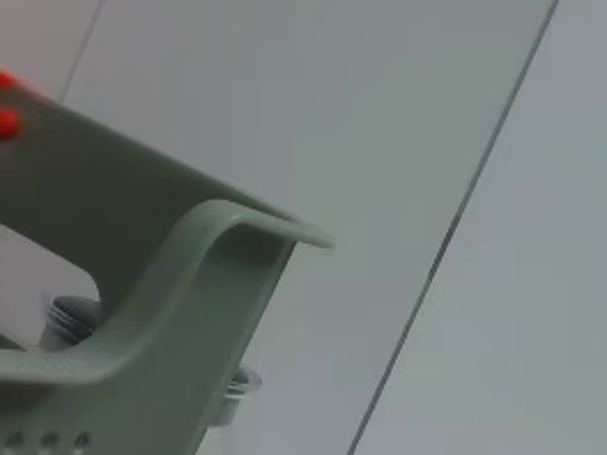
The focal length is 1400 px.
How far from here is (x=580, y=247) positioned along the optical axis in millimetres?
882

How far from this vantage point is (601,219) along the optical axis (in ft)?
2.88

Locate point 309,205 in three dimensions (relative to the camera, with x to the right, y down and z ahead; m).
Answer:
(0.003, -0.012, 0.770)

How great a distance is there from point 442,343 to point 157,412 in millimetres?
637

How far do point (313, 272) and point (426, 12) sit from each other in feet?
0.52

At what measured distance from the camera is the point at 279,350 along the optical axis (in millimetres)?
807

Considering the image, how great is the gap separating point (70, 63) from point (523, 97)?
1.316 ft

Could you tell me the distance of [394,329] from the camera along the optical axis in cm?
91.4

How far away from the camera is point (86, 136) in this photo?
1.258ft

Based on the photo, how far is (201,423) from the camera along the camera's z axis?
0.31 m

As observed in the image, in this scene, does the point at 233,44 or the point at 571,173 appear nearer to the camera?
the point at 233,44

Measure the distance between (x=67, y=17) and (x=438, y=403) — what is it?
0.43m

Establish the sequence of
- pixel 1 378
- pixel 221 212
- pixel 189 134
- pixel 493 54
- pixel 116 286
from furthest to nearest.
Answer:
pixel 493 54 > pixel 189 134 > pixel 116 286 > pixel 221 212 > pixel 1 378

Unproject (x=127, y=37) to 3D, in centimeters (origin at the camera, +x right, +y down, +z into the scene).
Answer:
(-7.3, -7.9, 60.8)

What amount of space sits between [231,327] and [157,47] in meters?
0.34

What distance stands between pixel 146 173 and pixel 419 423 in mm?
576

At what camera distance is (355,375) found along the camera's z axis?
2.936ft

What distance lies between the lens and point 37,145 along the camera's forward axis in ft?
1.28

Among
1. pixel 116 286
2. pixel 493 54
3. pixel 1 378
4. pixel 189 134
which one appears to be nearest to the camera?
pixel 1 378

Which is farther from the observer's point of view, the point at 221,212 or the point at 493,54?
the point at 493,54

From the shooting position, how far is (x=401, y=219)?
2.823 feet

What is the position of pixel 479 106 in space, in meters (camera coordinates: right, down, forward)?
(0.111, -0.076, 0.883)

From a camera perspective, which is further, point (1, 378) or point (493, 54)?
point (493, 54)
